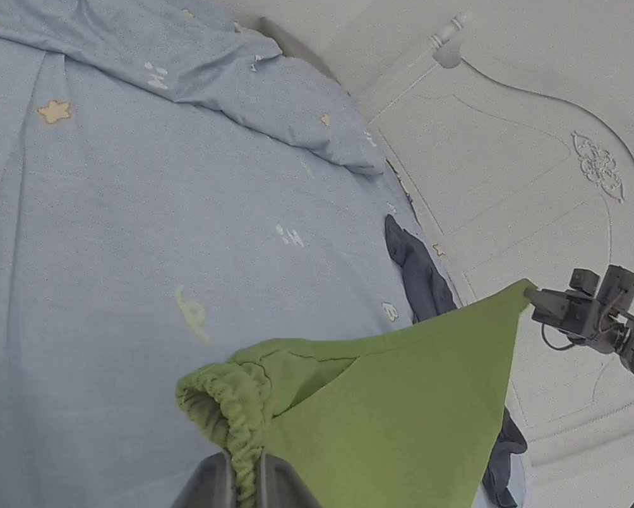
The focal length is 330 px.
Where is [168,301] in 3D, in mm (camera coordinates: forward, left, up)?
(235, 114, -36)

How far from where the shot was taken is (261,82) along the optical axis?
1.756ft

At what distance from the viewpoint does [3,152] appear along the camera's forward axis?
178mm

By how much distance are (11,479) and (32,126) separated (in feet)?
0.91

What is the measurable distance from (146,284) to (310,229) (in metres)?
0.29

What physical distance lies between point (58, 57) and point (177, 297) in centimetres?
32.2

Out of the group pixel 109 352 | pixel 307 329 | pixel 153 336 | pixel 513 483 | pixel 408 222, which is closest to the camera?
pixel 109 352

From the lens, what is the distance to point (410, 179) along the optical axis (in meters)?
1.16

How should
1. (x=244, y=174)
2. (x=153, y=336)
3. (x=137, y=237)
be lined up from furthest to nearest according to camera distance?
1. (x=244, y=174)
2. (x=137, y=237)
3. (x=153, y=336)

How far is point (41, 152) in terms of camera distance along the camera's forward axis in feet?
0.68

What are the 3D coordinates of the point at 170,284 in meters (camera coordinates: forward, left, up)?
(0.245, 0.117, -0.023)

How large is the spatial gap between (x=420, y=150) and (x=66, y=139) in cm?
111.1

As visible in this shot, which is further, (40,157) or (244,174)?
(244,174)

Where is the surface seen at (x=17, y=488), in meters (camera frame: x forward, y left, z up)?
(0.094, 0.145, -0.119)

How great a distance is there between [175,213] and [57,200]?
0.11 m

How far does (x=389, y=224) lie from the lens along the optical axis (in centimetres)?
77.6

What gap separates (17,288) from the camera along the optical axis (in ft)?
0.49

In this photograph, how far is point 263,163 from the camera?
48.5 cm

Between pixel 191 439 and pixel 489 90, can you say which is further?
pixel 489 90

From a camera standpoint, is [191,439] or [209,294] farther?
[209,294]

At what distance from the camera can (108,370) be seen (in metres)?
0.17

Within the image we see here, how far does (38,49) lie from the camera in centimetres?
25.6

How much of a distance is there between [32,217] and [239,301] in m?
0.19
